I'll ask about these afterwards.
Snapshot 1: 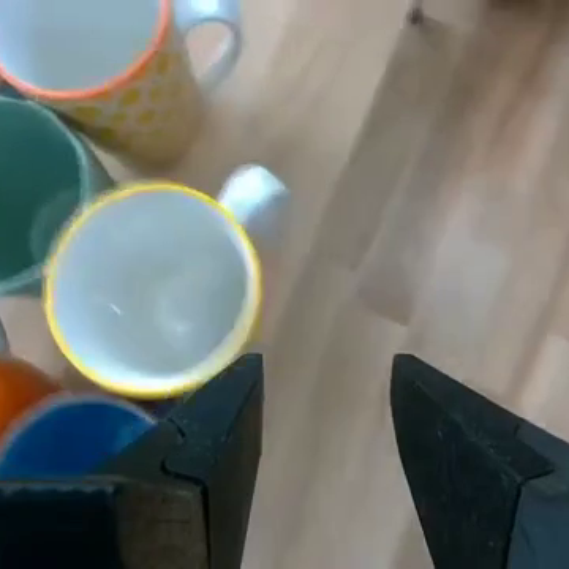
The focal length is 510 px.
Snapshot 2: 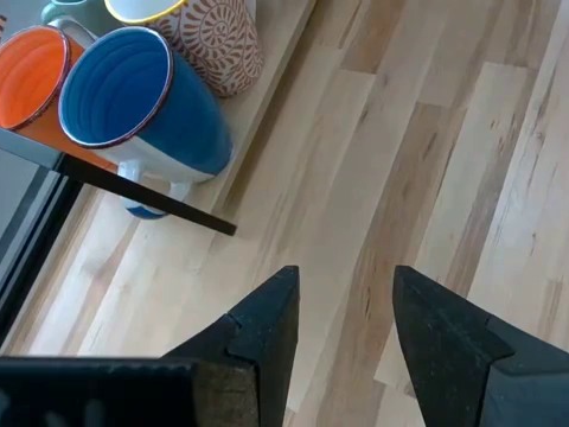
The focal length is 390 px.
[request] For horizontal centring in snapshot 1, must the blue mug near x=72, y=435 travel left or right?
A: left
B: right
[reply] B
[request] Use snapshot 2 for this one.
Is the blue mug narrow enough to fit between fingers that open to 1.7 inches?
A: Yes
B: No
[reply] B
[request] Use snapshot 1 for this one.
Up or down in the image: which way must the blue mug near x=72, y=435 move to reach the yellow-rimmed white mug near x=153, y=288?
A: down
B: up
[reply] B
